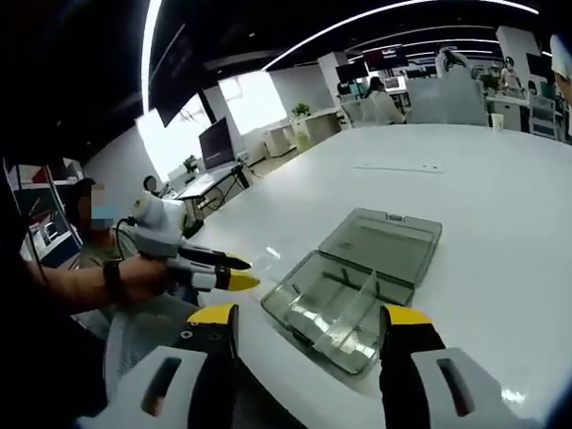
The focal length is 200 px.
What's the range from the camera to pixel (157, 152)?
A: 603 centimeters B: 1849 centimeters C: 1056 centimeters D: 344 centimeters
D
Pick the farther one: pixel (277, 224) or pixel (271, 66).
A: pixel (277, 224) B: pixel (271, 66)
B
Please verify whether the lens is less than 40 centimeters from pixel (459, 256).
A: No B: Yes
B
